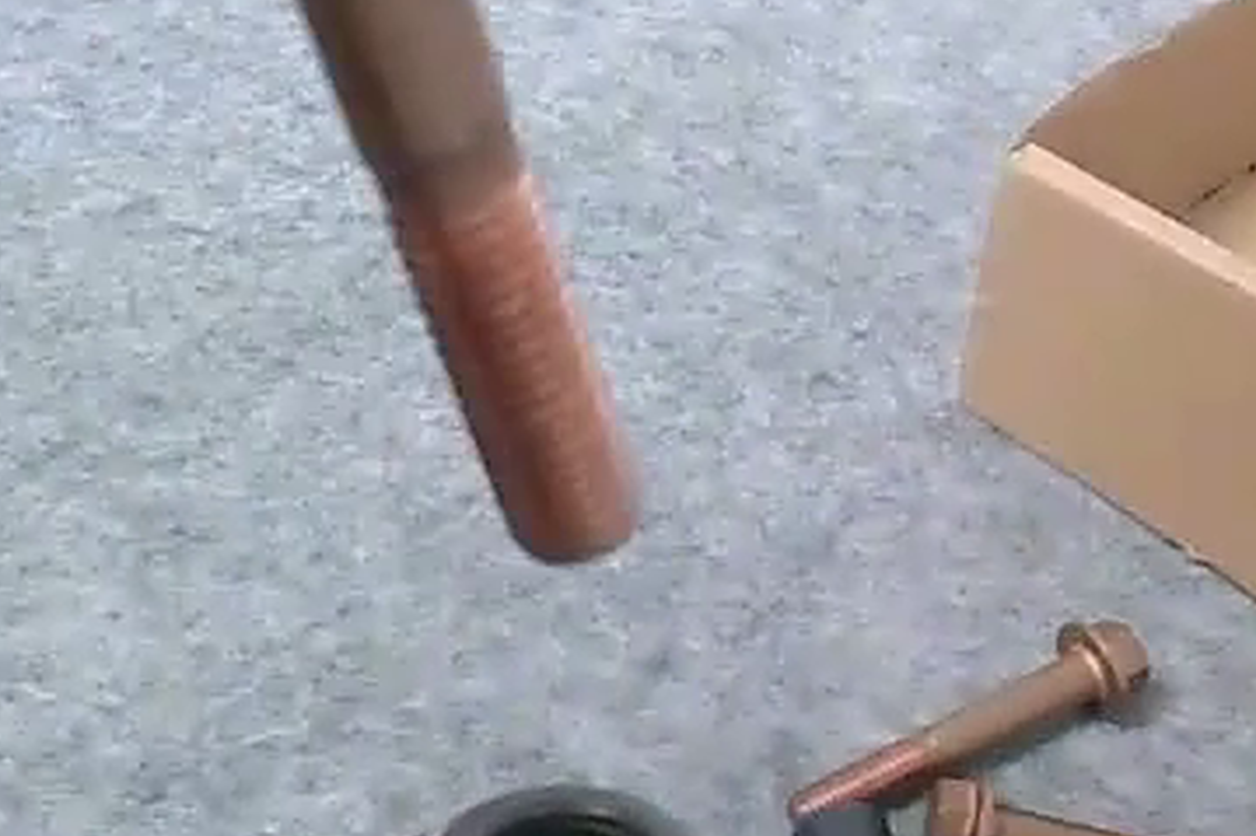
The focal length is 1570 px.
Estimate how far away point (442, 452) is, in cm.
35.6
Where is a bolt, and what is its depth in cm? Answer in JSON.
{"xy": [1100, 666], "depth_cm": 30.1}
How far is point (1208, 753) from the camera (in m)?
0.306
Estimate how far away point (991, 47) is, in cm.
45.9
